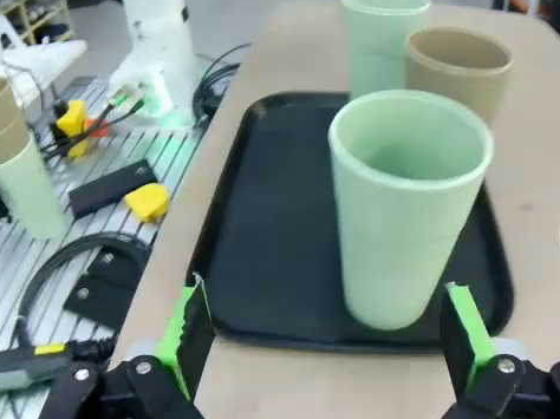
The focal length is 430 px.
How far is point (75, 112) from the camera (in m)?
0.68
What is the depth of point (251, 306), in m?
0.32
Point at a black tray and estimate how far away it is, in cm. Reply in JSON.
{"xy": [266, 254], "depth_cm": 35.9}
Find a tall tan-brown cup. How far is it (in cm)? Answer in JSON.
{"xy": [440, 72], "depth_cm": 28.6}
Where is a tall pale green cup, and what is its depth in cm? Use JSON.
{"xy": [411, 151], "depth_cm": 26.8}
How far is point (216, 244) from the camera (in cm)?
36.6
